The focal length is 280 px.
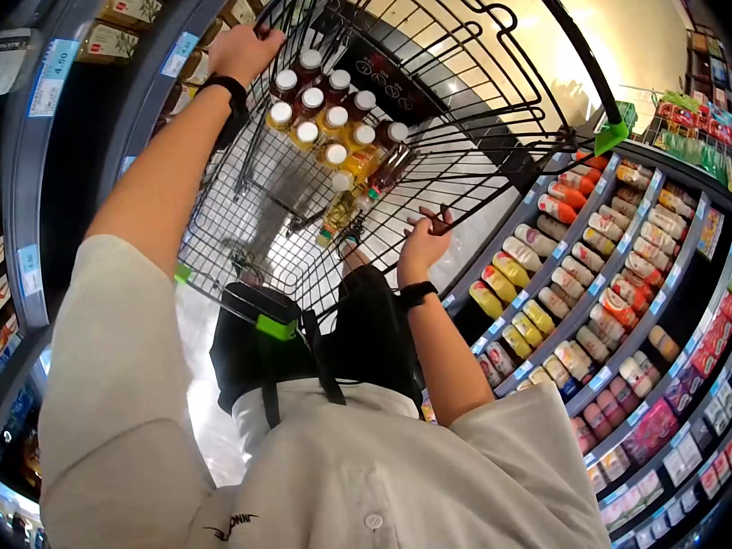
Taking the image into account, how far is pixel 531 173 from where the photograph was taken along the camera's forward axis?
1.313 metres

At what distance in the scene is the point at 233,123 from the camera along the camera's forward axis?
284 mm

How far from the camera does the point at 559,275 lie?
3.314ft

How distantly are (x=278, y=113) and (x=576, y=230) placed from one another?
1.197m

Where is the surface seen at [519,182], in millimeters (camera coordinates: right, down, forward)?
(868, -515, 1352)

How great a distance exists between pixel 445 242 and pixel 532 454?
14.05 inches

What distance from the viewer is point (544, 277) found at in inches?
41.48

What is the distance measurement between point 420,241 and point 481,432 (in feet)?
1.000

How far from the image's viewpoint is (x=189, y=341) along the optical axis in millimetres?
1587

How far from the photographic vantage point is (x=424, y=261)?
45.5cm

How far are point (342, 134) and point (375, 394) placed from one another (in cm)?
54.9

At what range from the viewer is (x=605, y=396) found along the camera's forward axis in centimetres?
68.5

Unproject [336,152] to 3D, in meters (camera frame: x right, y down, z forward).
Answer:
(-0.056, -0.237, 0.511)

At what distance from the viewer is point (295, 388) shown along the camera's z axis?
19.91 inches

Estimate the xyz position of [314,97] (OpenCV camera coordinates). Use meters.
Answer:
(-0.095, -0.333, 0.449)

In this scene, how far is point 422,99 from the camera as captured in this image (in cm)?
48.5

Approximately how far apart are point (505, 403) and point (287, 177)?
0.696m

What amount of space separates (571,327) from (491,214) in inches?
30.88
